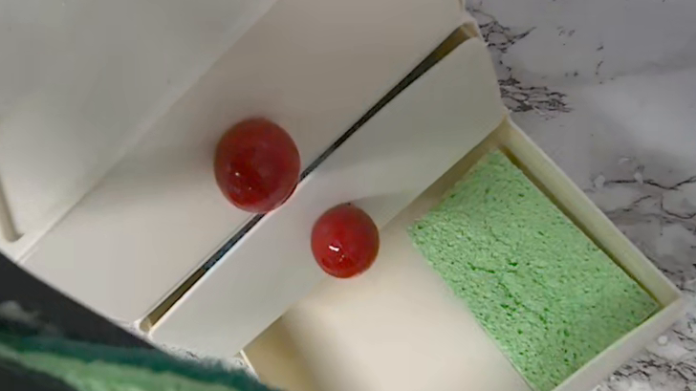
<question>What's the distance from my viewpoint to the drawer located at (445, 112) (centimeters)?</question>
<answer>27.5</answer>
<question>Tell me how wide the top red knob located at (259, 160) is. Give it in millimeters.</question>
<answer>30</answer>
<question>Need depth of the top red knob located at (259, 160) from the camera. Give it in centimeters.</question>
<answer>22.0</answer>
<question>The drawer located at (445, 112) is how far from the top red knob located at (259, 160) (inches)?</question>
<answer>3.8</answer>
